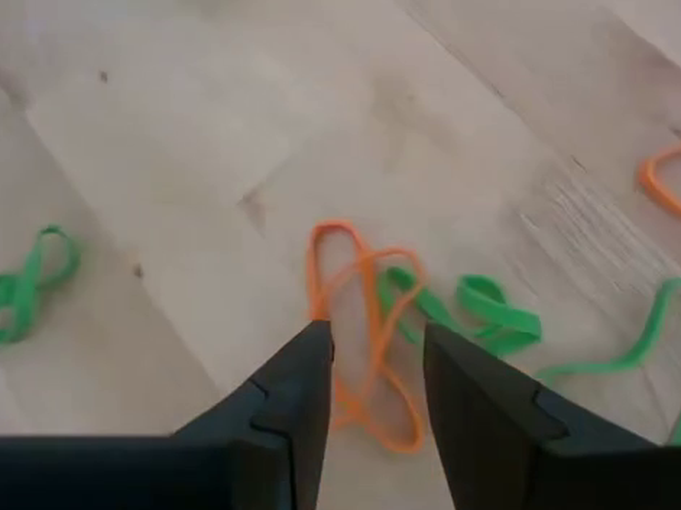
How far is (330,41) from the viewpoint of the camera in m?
0.178

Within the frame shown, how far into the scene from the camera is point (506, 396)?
0.231 feet

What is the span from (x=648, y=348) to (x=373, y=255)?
0.291ft

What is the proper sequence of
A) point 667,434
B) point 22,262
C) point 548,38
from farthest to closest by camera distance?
point 22,262, point 548,38, point 667,434

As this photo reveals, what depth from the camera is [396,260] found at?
160mm

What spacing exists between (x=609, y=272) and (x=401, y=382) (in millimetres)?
74

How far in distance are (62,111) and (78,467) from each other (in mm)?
202

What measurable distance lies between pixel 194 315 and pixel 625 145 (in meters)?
0.158

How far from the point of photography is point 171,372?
0.551ft

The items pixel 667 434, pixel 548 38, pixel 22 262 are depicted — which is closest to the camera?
pixel 667 434

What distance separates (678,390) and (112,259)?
197 millimetres

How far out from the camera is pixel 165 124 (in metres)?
0.185

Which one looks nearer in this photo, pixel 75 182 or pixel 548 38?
pixel 548 38

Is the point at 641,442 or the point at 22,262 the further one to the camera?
the point at 22,262

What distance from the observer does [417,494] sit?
147 millimetres

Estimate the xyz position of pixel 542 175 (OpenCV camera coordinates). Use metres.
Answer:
(0.067, -0.026, 0.156)

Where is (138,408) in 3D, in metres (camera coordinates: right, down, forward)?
(-0.073, 0.056, 0.168)

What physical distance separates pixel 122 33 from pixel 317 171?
0.107 meters

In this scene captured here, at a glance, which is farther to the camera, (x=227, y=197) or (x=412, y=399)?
(x=227, y=197)

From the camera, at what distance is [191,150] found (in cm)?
18.1

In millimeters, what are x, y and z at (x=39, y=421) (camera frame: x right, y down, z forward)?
(-113, 63, 174)

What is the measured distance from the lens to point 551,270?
0.494 feet

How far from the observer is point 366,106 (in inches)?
6.72
